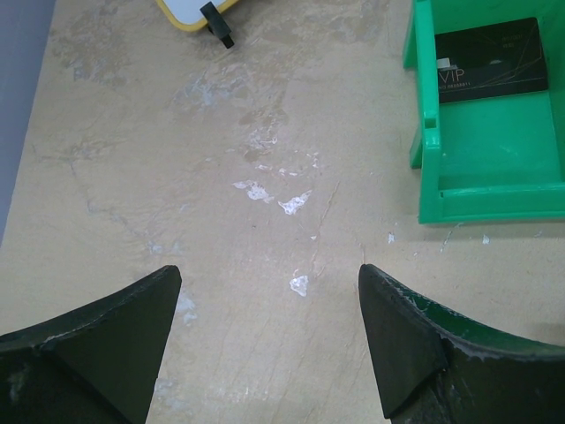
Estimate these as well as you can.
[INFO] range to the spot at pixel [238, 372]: 29.2 cm.
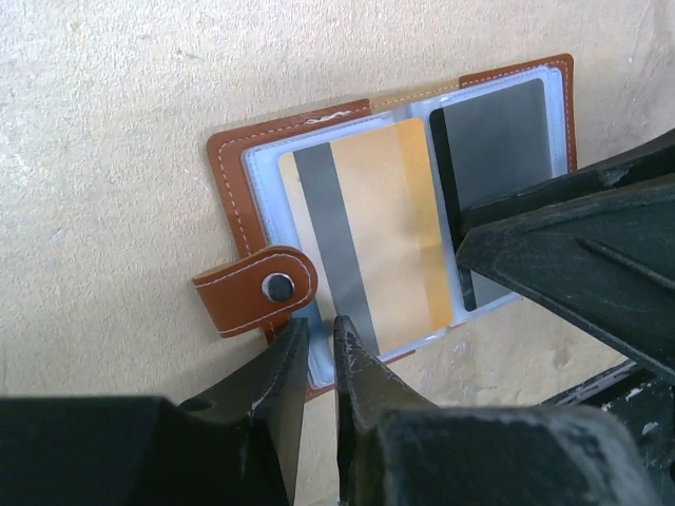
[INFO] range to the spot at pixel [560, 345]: 22.6 cm.
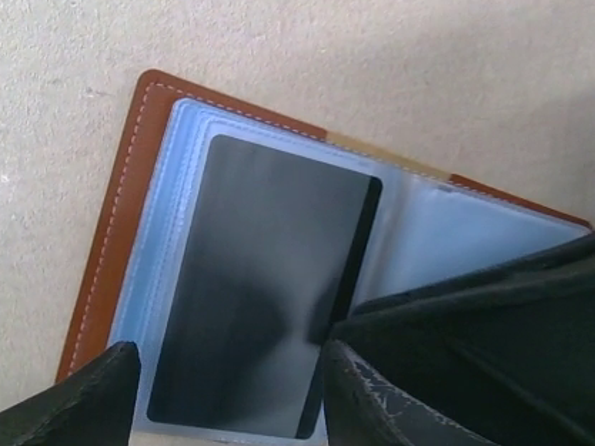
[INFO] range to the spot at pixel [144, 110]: 16.0 cm.
